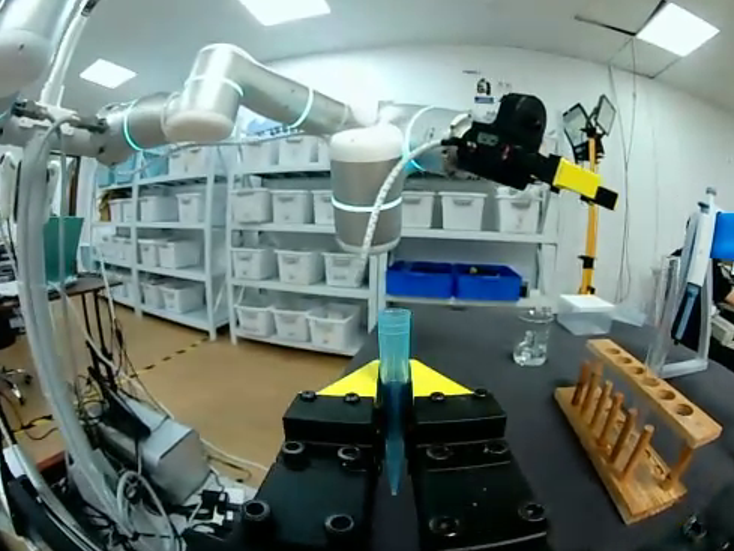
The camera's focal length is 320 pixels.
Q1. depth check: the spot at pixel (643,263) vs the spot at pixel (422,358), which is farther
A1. The spot at pixel (643,263)

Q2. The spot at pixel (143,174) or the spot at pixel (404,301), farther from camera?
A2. The spot at pixel (143,174)

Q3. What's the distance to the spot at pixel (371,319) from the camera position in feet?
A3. 6.8 ft

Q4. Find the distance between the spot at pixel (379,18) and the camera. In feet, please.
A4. 6.2 ft

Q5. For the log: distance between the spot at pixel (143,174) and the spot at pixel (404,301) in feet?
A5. 9.4 ft

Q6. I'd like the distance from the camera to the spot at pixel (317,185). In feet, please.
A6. 8.2 ft

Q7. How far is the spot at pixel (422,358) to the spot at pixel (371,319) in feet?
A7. 5.1 ft

